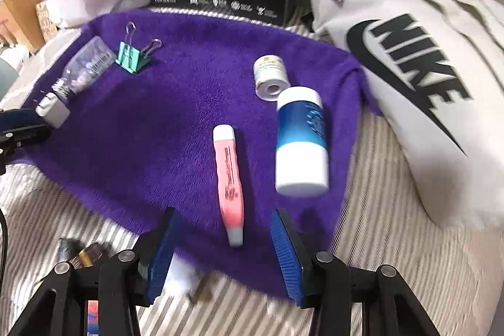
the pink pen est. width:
1.6 centimetres.
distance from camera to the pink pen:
15.1 centimetres.
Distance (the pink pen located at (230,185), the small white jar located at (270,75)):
9.3 centimetres.
